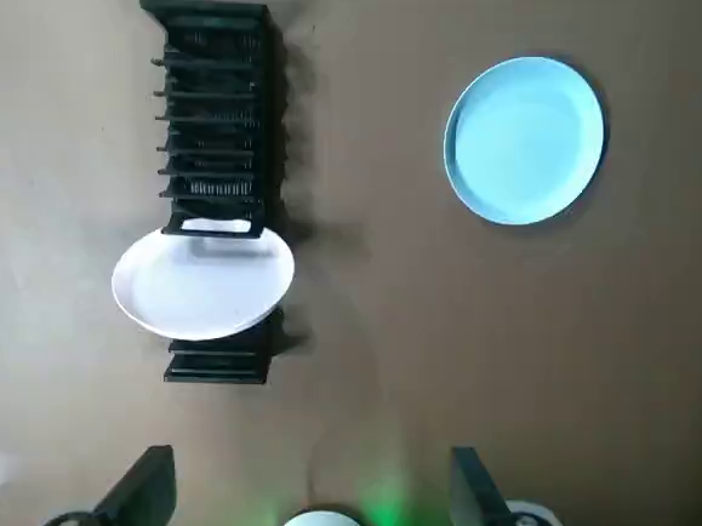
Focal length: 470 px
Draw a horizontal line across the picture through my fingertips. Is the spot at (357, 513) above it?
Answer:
No.
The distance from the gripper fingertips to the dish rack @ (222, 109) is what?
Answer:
0.442 m.
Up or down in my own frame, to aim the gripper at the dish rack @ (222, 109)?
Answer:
Up.
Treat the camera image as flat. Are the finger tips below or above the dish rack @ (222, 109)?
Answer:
Below.
